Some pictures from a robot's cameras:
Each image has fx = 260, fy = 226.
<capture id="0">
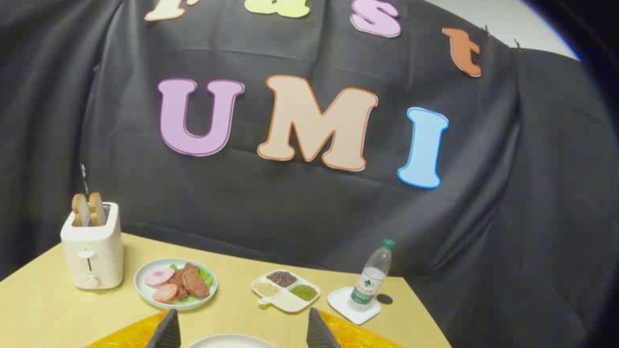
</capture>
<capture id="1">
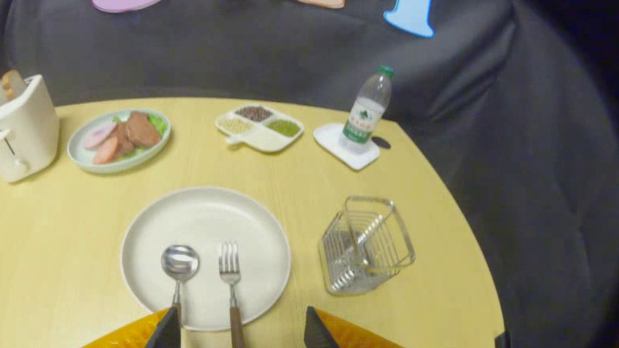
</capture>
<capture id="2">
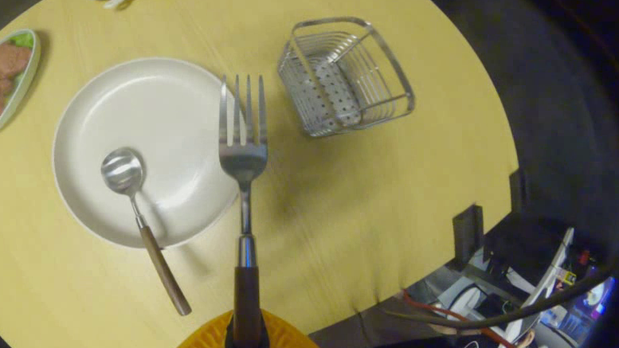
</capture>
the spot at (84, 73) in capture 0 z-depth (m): 0.639
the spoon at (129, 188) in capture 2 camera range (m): 0.203
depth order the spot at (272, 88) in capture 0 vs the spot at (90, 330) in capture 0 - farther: spot at (272, 88) in capture 0
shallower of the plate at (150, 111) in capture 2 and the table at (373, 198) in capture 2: plate
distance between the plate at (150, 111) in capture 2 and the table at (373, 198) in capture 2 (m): 0.256
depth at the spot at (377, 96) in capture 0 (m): 0.828
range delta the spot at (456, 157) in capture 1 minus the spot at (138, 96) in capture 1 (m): 0.262
